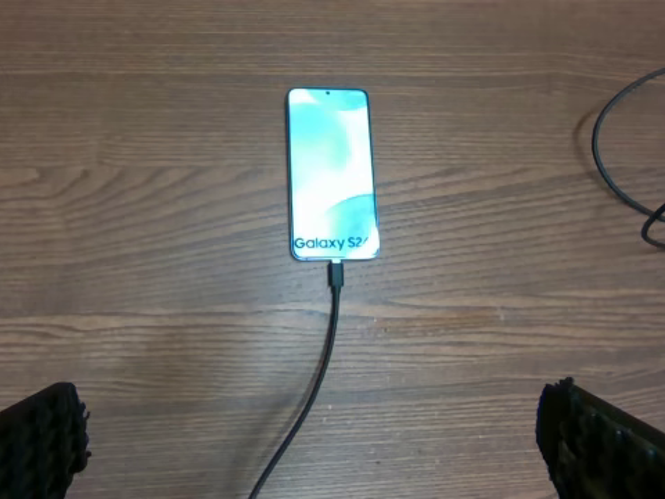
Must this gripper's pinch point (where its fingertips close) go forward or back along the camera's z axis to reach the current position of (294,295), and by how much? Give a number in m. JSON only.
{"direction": "forward", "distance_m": 0.282}

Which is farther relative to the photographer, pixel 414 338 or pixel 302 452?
pixel 414 338

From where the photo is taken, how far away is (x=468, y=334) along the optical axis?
1.306 ft

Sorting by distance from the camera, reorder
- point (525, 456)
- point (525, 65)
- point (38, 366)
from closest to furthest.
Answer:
point (38, 366) → point (525, 456) → point (525, 65)

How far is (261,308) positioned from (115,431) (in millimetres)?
144

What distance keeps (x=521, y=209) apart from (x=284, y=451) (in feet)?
0.988

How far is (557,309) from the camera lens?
0.418 m

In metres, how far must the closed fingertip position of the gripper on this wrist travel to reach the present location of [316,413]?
0.284

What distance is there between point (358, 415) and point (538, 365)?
0.167 metres

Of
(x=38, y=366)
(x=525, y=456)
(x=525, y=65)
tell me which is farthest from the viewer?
(x=525, y=65)

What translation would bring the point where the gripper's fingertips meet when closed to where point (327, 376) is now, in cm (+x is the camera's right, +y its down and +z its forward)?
(0.3, 7.0, 27.4)

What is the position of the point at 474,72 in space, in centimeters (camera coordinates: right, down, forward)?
(14.0, -17.5, 45.5)

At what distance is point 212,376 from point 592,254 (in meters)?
0.362

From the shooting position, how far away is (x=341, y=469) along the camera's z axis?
0.356 metres

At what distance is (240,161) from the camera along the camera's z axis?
1.286 feet

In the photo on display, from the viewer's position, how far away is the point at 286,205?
1.283 feet

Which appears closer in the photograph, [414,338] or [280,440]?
[280,440]

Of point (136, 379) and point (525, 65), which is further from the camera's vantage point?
point (525, 65)

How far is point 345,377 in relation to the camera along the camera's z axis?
0.371m

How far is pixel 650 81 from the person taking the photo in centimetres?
49.2

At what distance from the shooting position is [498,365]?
1.304 ft

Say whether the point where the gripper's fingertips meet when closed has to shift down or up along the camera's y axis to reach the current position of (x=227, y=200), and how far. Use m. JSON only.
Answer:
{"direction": "up", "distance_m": 0.076}

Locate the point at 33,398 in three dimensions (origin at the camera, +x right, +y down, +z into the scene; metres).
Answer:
(-0.056, 0.028, 0.080)

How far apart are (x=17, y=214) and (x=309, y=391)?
0.278 metres

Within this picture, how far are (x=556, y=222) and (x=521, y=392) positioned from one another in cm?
16.1

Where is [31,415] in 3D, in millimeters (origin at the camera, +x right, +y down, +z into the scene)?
(-54, 30, 76)

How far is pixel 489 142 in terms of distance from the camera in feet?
1.448
